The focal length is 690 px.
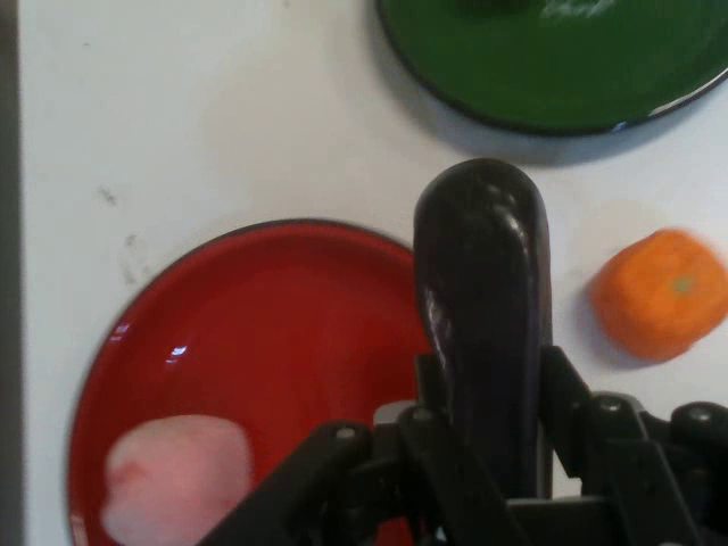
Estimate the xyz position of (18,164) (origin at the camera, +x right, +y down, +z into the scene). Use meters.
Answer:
(-0.226, -0.071, 0.454)

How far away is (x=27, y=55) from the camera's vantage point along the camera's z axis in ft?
1.539

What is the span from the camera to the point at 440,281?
180 mm

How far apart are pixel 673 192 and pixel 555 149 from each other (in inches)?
2.54

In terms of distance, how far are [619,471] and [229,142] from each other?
357 millimetres

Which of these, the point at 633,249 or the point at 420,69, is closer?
the point at 633,249

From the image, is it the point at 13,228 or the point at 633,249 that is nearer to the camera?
the point at 633,249

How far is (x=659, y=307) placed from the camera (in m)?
0.306

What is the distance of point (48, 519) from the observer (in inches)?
15.82

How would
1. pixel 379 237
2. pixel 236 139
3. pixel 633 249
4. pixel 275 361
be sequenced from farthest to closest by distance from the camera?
1. pixel 236 139
2. pixel 275 361
3. pixel 379 237
4. pixel 633 249

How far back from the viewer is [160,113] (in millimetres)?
438

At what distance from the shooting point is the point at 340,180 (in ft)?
1.324

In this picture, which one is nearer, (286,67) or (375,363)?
(375,363)

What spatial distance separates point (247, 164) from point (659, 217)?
0.235 metres

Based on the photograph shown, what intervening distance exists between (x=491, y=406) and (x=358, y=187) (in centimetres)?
24.4

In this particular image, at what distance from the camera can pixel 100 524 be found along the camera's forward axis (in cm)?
36.0

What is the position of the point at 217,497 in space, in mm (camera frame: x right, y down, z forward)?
(-72, 111, 341)

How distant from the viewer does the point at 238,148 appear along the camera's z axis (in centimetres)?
42.2

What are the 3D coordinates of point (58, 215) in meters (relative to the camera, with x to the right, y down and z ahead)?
(-0.194, -0.036, 0.440)

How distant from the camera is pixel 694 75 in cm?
35.4

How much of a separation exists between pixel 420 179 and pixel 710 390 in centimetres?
18.5

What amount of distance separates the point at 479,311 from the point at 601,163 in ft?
0.757

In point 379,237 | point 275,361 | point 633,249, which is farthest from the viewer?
point 275,361
